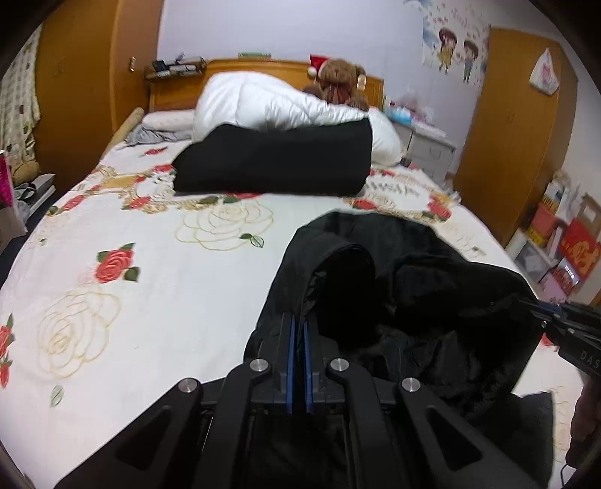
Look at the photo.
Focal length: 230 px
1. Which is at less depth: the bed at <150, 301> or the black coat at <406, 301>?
The black coat is the nearer one.
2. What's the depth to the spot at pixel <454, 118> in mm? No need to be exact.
1322 mm.
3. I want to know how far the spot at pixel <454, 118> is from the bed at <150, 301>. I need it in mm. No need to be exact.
I get 2210 mm.
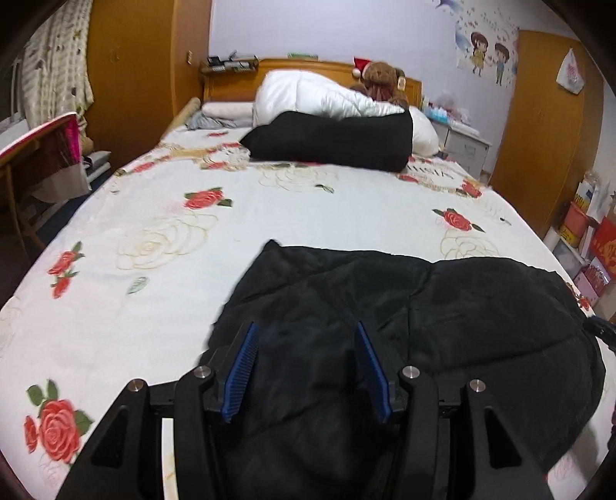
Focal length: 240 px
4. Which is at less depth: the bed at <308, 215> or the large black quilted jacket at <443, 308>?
The large black quilted jacket is the nearer one.
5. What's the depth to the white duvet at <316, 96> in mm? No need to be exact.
800 mm.
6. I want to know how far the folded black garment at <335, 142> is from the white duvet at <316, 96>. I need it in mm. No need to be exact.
I get 369 mm.
